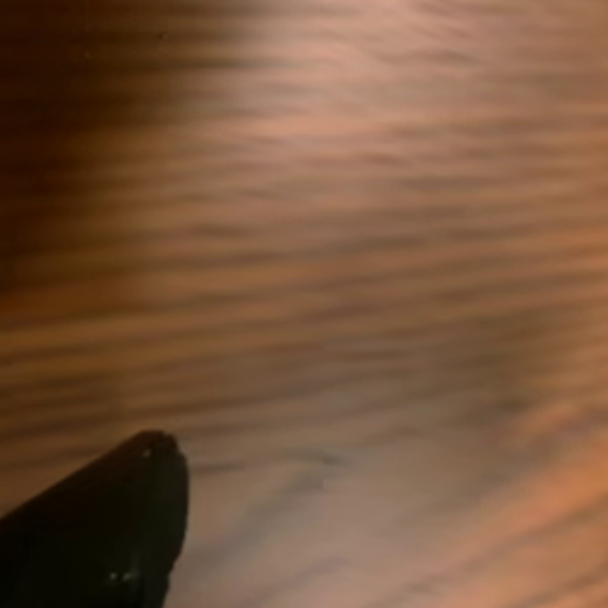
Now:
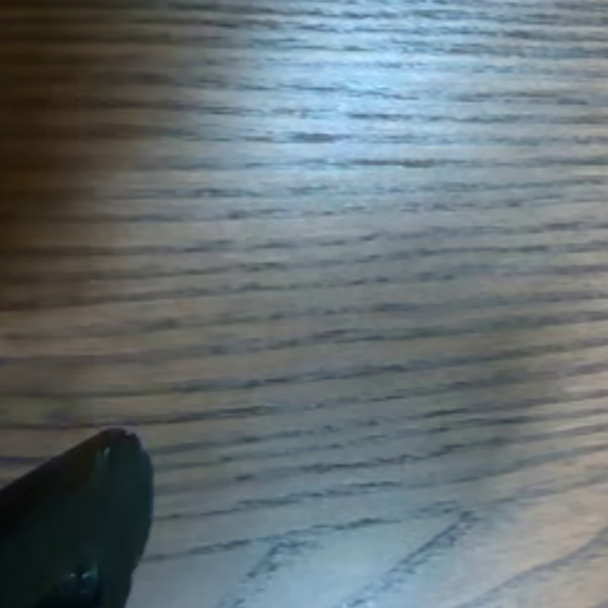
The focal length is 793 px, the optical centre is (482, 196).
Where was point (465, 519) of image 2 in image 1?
[331, 462]
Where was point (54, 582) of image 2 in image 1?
on the gripper
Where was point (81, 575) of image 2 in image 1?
on the gripper
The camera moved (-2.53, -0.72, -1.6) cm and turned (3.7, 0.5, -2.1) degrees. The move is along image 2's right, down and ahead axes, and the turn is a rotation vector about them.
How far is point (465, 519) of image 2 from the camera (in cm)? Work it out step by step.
Same point in image 1: (331, 462)
Lens distortion: small
With the camera's turn undone = (331, 462) rotated by (-3.7, -0.5, 2.1) degrees = (309, 515)
Parallax in x = 309 - 465 = -156 px
Pixels from centre = 309 - 482 = -173 px
Depth = (focal length * move right - pixels from centre * move ahead) / parallax = (793 * (-2.53) - (-173) * (-1.6)) / (-156) = (-2006.29 - 276.8) / (-156) = -2283.09 / (-156) = 14.6 cm
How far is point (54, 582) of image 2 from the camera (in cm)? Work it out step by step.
Same point in image 1: it moves with the camera, so can't triangulate
Estimated depth ~ 7.6 cm
